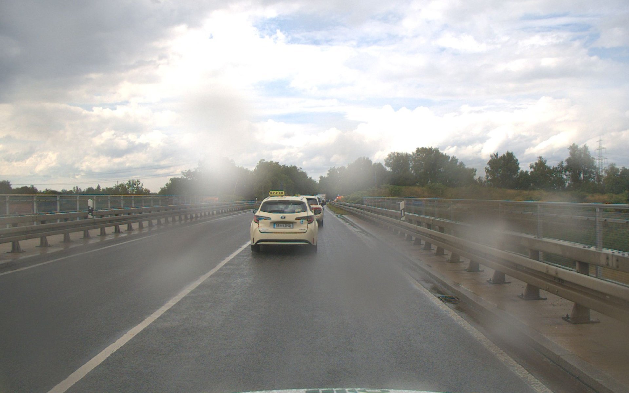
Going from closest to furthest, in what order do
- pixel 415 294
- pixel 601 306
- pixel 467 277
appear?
pixel 601 306
pixel 415 294
pixel 467 277

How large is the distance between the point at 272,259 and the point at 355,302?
5665 millimetres

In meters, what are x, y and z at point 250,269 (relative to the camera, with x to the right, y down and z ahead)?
(-1.43, 1.48, 10.84)

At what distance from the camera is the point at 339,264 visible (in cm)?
1188

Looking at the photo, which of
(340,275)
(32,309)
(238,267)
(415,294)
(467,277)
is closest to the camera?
(32,309)

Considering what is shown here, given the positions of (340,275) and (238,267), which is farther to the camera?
(238,267)

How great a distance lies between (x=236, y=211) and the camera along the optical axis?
4873cm

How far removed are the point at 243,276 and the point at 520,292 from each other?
485cm

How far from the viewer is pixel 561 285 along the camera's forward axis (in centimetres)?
602

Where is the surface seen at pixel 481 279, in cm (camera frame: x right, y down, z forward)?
(277, 141, 908)

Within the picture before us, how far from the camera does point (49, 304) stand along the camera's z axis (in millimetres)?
7247

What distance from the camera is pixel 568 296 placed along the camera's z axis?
5803 millimetres

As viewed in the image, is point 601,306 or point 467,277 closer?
point 601,306

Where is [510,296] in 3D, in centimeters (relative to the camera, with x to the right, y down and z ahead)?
(271, 140, 751)

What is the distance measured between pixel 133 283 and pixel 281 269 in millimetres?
3022

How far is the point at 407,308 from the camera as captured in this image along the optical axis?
7.15m

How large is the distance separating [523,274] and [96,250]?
448 inches

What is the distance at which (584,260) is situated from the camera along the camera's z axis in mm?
5917

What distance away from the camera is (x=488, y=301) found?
7284mm

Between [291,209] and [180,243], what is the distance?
3.92 metres

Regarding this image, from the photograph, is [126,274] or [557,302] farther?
[126,274]

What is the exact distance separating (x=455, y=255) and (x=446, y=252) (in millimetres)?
1500

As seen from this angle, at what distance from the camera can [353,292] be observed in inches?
327
